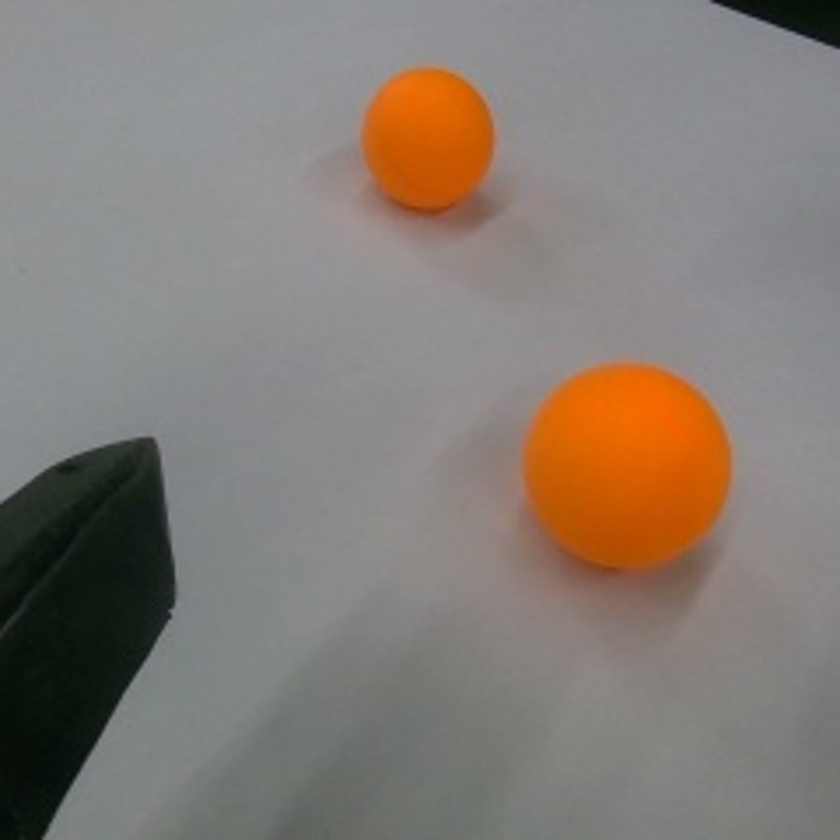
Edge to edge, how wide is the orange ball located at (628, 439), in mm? 37 mm
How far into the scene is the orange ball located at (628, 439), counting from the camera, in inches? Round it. 5 in
